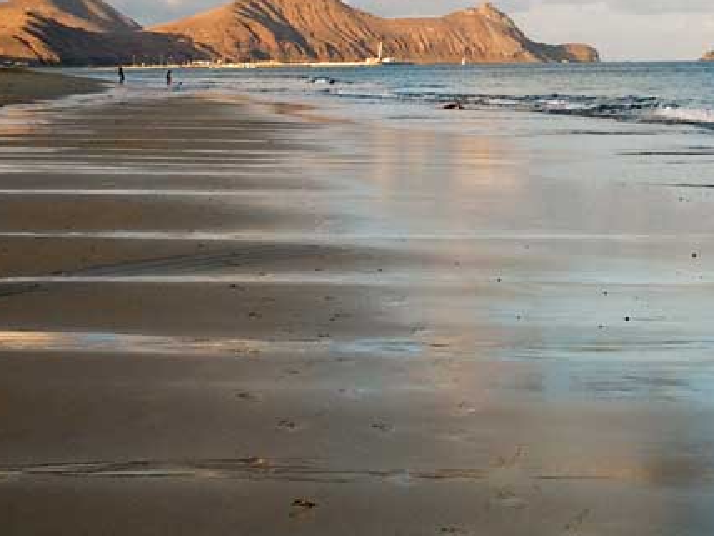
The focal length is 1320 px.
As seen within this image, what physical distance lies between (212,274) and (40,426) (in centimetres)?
542

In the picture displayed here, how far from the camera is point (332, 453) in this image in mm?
6512

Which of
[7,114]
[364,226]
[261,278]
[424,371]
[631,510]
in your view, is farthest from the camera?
[7,114]

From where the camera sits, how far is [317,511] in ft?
18.5

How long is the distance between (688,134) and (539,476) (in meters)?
37.2

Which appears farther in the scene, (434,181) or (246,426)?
(434,181)

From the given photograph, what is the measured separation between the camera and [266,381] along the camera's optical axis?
26.5 feet

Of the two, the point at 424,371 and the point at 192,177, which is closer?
the point at 424,371

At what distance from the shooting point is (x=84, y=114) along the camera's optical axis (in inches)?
1996

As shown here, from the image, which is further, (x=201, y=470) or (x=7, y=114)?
(x=7, y=114)

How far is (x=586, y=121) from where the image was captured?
2034 inches

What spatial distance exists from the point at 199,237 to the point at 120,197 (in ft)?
15.6

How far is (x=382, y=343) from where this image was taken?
923 cm

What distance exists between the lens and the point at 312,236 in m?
15.4

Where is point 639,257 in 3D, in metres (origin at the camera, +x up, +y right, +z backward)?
(0.10, 2.91, -13.46)

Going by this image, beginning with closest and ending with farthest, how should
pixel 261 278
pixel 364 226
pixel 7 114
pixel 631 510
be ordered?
pixel 631 510, pixel 261 278, pixel 364 226, pixel 7 114

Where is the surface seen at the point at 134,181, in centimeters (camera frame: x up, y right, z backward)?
(148, -371, -2262)

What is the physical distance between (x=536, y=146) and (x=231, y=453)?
28.2 metres

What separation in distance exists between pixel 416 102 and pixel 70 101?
18965mm

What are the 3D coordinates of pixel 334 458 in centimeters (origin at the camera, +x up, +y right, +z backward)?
(-89, -10, -643)

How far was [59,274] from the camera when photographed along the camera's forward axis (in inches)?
490

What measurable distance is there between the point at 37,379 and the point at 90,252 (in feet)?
19.1

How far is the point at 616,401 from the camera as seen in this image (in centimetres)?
752
